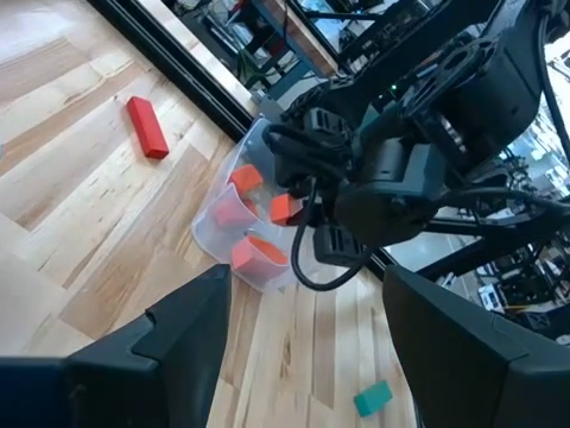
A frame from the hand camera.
> To guide a person at the camera from the green block near [369, 400] to the small orange-coral block near [246, 177], do I say go left or right?
left
> Which of the green block near [369, 400] or the small orange-coral block near [246, 177] has the larger y coordinate if y increases upward in the image?
the small orange-coral block
> Imagine a barrier running down the right edge of the frame. Which would be nearer to it sideways, the green block near [369, 400] or the small orange-coral block near [246, 177]?
the green block
> Which of the small orange-coral block near [246, 177] or the green block near [369, 400] survives longer if the picture is cropped downward from its top?
the green block
